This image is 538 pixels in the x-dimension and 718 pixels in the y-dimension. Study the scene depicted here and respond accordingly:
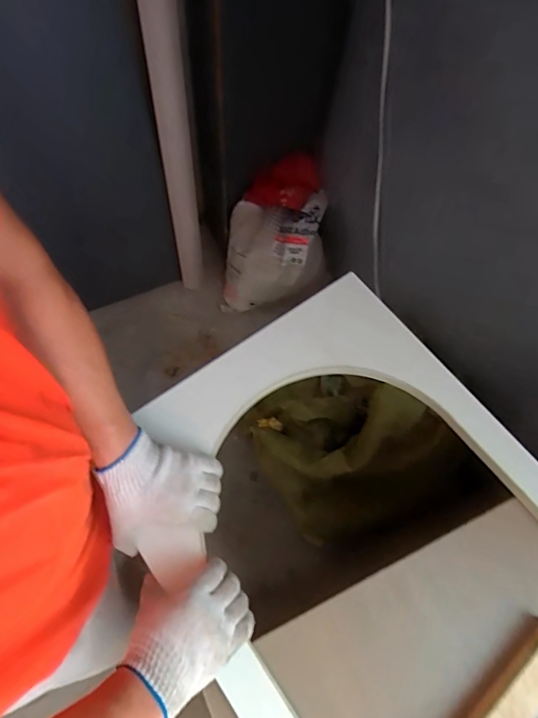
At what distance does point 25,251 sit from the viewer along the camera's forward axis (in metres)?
0.400

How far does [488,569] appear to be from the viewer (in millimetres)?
552

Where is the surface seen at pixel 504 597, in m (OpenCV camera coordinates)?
(0.288, 0.291, 0.544)

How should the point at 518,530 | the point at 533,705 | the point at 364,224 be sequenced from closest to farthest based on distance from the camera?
1. the point at 533,705
2. the point at 518,530
3. the point at 364,224

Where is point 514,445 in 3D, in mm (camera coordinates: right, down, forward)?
(333, 117, 604)

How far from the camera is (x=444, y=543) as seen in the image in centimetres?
55.5

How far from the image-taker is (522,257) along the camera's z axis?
3.653 ft

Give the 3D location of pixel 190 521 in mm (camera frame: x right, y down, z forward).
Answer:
(-92, 191, 523)

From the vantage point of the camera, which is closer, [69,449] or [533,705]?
[69,449]

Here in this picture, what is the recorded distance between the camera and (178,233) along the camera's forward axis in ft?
4.781

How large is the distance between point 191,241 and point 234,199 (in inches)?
8.01

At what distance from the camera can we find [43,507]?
1.169 feet

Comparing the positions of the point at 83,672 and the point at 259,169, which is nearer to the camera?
the point at 83,672

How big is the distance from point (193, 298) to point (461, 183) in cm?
91.3

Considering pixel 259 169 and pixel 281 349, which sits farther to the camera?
pixel 259 169

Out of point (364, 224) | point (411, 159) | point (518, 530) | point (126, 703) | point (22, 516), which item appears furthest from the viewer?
point (364, 224)

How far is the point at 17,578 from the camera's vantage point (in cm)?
33.2

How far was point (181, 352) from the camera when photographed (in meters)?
1.523

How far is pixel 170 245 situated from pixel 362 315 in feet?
3.191

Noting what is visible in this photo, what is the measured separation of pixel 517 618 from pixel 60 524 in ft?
1.742

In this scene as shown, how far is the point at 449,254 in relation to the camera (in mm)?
1197

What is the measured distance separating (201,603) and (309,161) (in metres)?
1.279

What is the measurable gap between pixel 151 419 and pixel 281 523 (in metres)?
0.811
